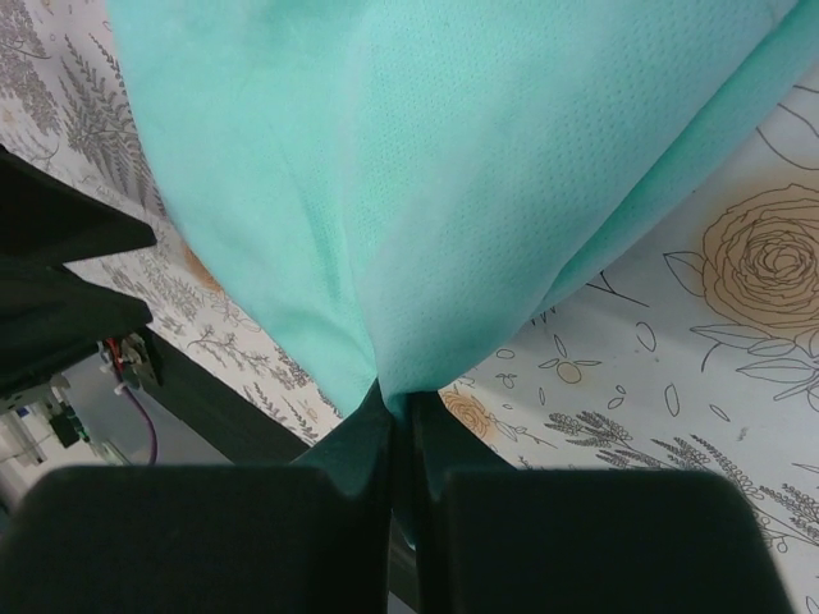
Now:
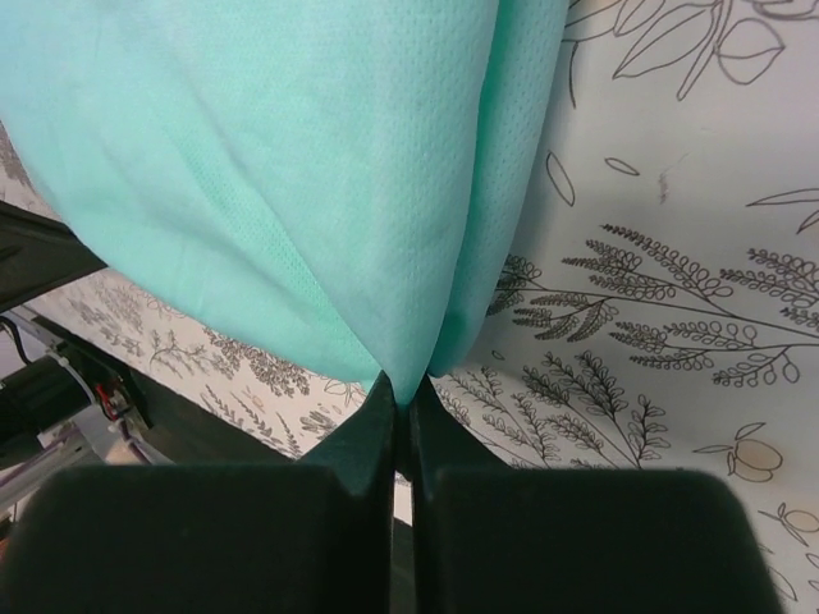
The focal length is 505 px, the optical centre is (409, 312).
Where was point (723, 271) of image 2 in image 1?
[762, 487]
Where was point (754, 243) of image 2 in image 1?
[788, 481]
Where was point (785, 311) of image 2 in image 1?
[792, 519]
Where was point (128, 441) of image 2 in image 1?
[121, 385]
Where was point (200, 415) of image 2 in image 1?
[230, 396]
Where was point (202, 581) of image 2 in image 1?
on the gripper
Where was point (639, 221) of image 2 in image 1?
[717, 442]
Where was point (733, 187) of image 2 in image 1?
[788, 452]
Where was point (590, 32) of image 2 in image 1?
[732, 343]
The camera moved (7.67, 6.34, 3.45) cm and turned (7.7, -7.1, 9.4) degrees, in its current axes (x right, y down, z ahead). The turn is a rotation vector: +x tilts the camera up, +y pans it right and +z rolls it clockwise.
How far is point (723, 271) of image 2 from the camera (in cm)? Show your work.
In image 1: (762, 487)
Lens distortion: small
With the camera's turn undone = (762, 487) rotated by (-7.7, 7.1, -9.4) degrees = (923, 514)
Shift in y = 514 - 271 = 243 px
Pixels from centre = 514 - 312 = 202 px
Depth = (focal length * move down - pixels from centre * move ahead) / shift = (505 * 6.34 - 202 * 3.45) / 243 = (3201.7 - 696.9) / 243 = 2504.8 / 243 = 10.3 cm
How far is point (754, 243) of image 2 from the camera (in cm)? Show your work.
In image 1: (788, 481)
Lens distortion: small
With the camera's turn undone = (788, 481) rotated by (-7.7, 7.1, -9.4) degrees = (955, 503)
Shift in y = 503 - 243 = 260 px
Pixels from centre = 503 - 312 = 191 px
Depth = (focal length * move down - pixels from centre * move ahead) / shift = (505 * 6.34 - 191 * 3.45) / 260 = (3201.7 - 658.95) / 260 = 2542.75 / 260 = 9.8 cm
